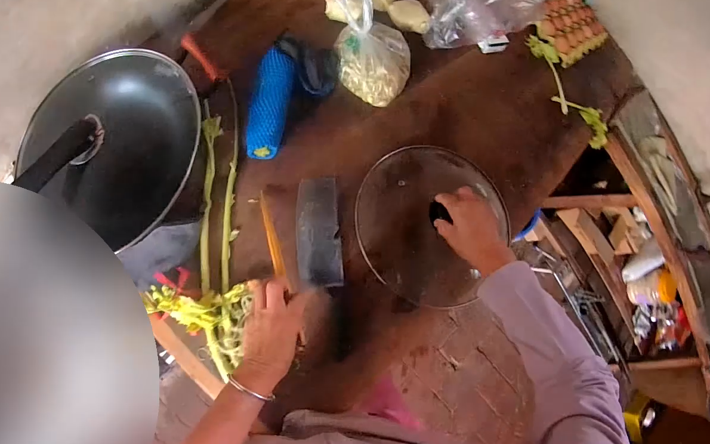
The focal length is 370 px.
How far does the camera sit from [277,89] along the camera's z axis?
1.783ft

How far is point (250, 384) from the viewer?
0.38 metres

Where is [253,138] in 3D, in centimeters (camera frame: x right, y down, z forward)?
(-15.0, -12.9, 53.2)

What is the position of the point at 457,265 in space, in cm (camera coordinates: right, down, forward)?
(17.4, 7.1, 60.7)

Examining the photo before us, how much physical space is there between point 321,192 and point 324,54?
255 mm

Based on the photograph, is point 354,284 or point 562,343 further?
point 354,284

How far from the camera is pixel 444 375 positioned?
127.2cm

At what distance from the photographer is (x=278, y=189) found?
0.56 metres

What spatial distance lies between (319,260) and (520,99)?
1.725 feet

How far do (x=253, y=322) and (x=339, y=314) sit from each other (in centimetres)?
16.9

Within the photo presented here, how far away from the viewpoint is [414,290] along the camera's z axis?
58.8cm

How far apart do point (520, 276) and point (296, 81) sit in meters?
0.45

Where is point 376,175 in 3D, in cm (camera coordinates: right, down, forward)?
(3.5, -7.6, 59.2)

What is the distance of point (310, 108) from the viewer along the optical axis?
587mm

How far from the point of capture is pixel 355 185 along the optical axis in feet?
1.90

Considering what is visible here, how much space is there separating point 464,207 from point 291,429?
0.42 metres

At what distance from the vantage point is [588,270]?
1.52m

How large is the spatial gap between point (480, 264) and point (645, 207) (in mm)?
773

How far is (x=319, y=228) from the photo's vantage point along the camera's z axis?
55.4 centimetres
